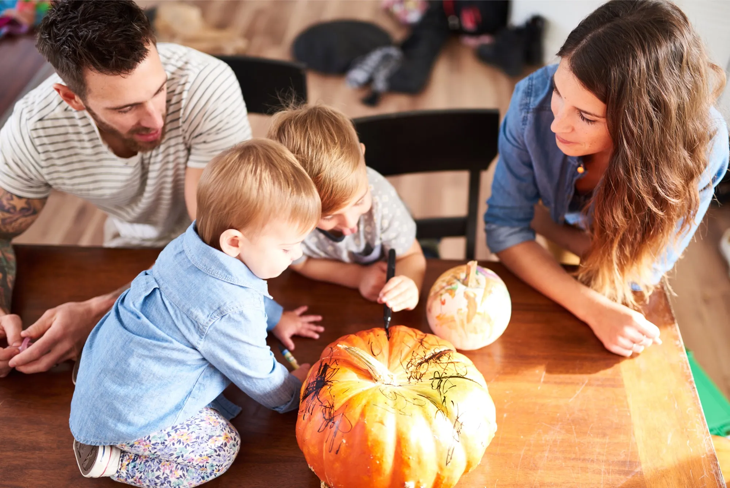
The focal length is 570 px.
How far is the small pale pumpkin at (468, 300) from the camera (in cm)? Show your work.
Opposite edges: (470, 261), (469, 350)
True size ≈ 16.0 cm
Apparent size = √((470 − 469)² + (350 − 261)²) = 89 px
Depth = focal length × true size / apparent size = 570 × 16.0 / 89 = 102.5 cm
